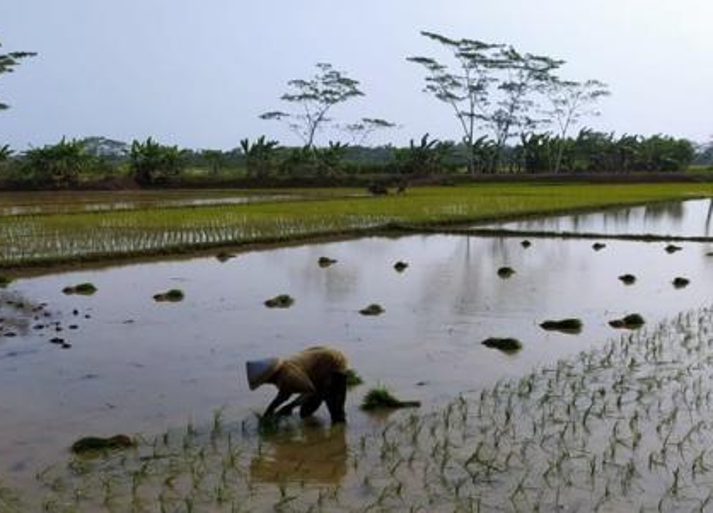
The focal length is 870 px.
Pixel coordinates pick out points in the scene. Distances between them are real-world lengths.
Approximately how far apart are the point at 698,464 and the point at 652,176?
1669 inches

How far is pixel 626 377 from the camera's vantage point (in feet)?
24.4

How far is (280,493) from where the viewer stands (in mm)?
4790

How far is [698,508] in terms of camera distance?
463 cm

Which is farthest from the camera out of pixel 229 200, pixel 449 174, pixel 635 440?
pixel 449 174

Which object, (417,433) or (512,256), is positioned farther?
(512,256)

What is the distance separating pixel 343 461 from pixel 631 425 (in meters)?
2.12

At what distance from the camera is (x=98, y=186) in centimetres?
3995

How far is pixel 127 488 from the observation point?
482cm

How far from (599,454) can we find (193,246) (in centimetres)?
1246

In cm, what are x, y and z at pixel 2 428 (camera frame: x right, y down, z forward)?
(-246, 120, 597)

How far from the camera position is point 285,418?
20.2 feet

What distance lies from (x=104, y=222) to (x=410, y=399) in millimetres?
15714

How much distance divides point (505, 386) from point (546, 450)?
1.63 m

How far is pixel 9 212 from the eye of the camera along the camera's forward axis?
24.5 metres

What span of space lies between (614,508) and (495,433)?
1361 millimetres

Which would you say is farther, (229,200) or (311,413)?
(229,200)

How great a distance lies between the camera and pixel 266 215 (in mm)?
23720

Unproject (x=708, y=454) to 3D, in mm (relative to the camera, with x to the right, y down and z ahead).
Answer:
(2201, 1239, 5520)

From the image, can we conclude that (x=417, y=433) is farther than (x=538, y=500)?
Yes

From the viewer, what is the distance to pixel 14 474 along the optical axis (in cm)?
506

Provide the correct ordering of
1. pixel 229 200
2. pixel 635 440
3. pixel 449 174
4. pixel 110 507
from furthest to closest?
pixel 449 174
pixel 229 200
pixel 635 440
pixel 110 507

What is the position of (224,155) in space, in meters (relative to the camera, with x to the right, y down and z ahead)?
(-7.87, -5.98, 51.92)
